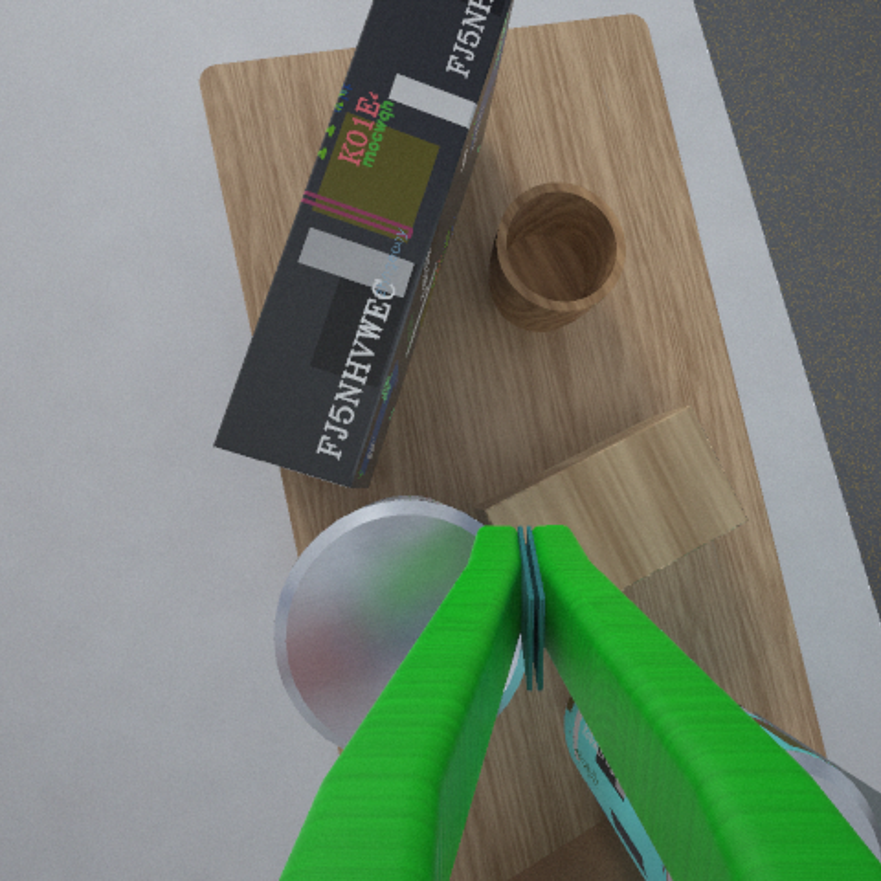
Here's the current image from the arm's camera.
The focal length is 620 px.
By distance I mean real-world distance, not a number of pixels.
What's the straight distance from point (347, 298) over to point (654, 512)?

14.8 cm

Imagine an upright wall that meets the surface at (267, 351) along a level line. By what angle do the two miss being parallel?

90°

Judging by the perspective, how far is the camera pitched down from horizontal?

85°

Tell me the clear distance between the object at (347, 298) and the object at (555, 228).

2.0 cm

